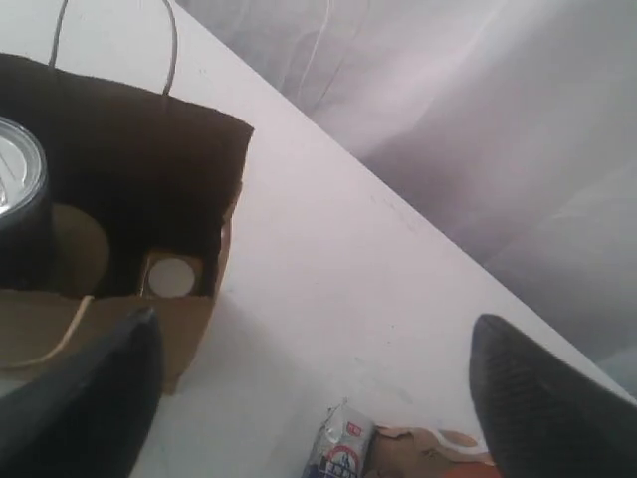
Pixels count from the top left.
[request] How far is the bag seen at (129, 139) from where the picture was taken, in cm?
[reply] 37.9 cm
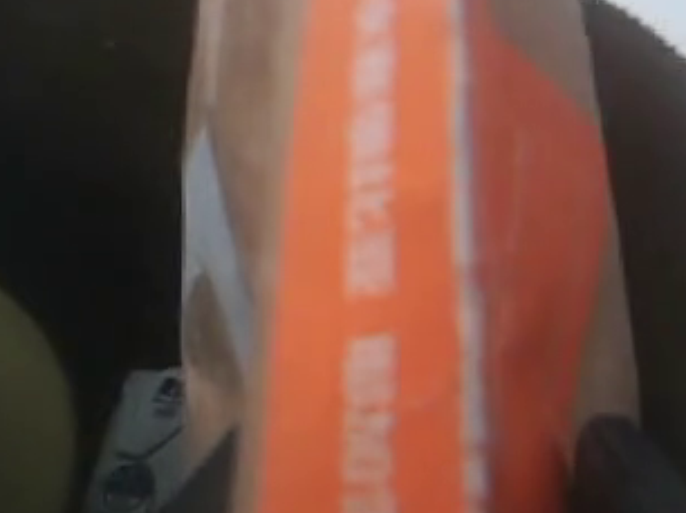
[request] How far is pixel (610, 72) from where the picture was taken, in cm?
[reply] 17.9 cm
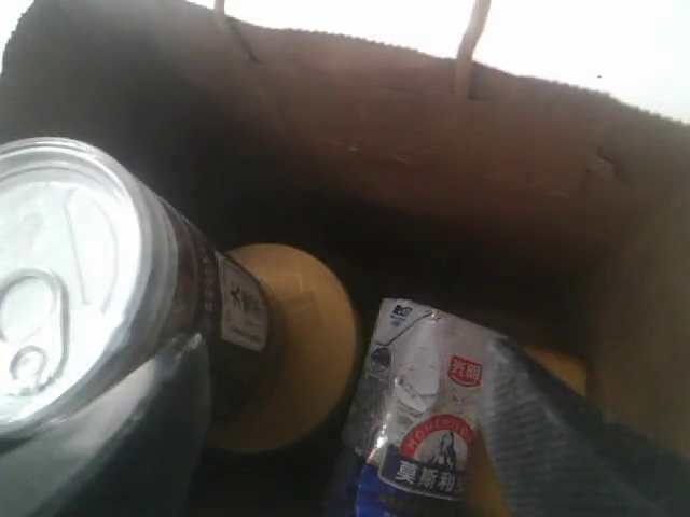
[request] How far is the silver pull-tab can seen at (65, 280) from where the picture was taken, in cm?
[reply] 11.9 cm
